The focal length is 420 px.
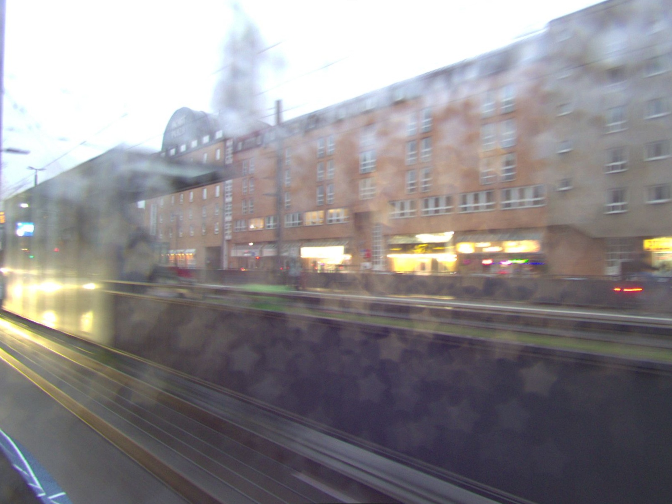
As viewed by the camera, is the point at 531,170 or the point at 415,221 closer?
the point at 531,170

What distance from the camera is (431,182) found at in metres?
40.9

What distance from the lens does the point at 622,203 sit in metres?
27.3

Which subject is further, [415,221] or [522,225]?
[415,221]

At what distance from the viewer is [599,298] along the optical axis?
11372 mm

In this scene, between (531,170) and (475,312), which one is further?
(531,170)

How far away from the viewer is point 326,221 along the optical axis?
48030 millimetres

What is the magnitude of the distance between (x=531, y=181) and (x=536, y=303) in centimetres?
2256

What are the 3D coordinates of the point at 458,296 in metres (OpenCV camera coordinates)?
(4.35, 1.52, 14.64)

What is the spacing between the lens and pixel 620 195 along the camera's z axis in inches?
1173

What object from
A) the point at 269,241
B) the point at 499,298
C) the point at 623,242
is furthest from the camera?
the point at 269,241

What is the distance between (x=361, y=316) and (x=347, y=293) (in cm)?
481

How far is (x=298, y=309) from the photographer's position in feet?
47.6

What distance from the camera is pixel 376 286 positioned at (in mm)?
17220

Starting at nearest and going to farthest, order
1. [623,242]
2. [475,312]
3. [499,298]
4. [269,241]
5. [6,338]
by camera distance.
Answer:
[6,338] < [475,312] < [499,298] < [623,242] < [269,241]

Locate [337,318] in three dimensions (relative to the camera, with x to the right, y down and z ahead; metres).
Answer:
(0.05, 1.86, 11.97)

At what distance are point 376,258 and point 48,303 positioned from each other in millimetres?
38126

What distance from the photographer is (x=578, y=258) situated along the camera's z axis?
3012 cm

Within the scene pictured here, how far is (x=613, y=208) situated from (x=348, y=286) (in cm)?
2348

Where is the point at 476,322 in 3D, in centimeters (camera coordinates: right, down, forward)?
(375, 182, 1097)

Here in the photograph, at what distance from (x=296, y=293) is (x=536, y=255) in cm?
2189

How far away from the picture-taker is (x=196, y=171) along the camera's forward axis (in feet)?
24.5

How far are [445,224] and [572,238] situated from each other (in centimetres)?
1033
